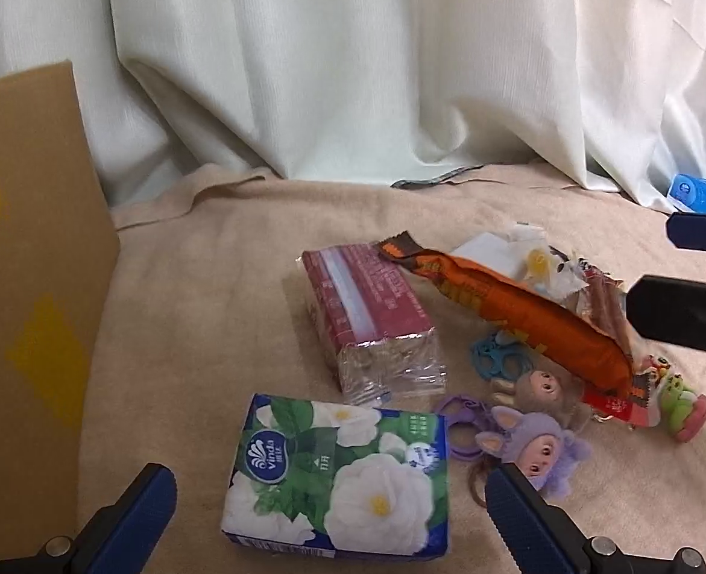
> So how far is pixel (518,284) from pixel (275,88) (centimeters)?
24.2 cm
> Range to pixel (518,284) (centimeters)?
15.9 cm
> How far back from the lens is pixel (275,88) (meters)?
0.274 m
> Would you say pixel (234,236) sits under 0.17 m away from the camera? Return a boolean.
false
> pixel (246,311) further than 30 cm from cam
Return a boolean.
false
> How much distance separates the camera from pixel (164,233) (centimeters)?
27.2 cm
